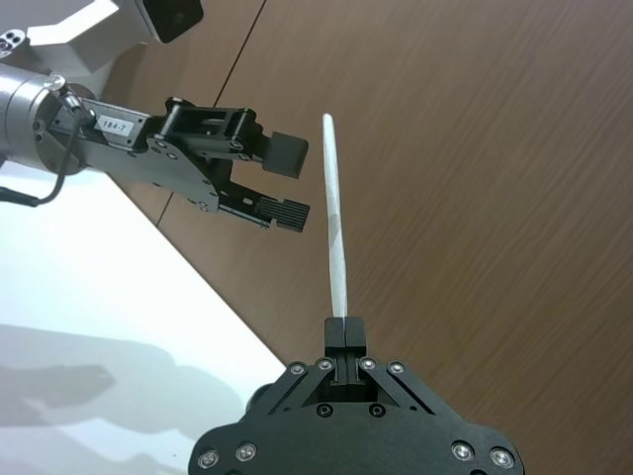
<question>i need the depth for point (457, 36)
(in cm) A rough figure will do. Leave out the unit.</question>
<answer>46</answer>
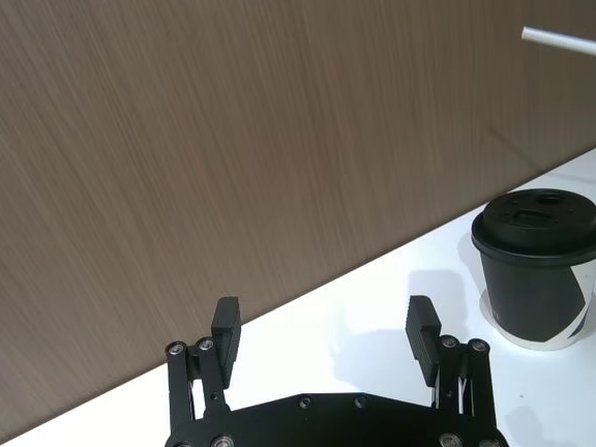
<question>i need the depth for point (579, 297)
(in cm) A rough figure will do. Leave out the unit.</question>
<answer>27</answer>
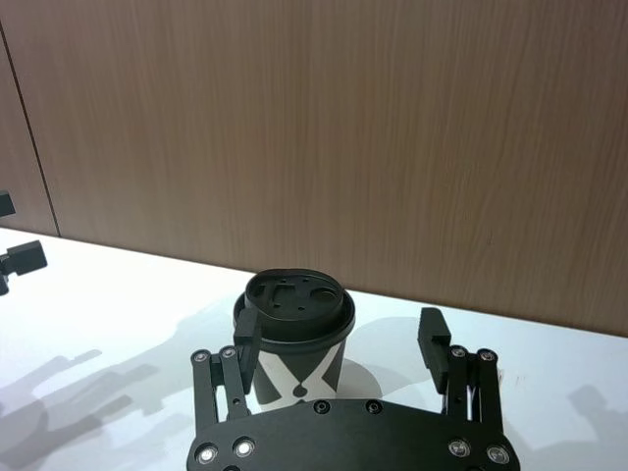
<question>i need the depth for point (239, 108)
(in cm) A rough figure will do. Leave out the unit.</question>
<answer>44</answer>
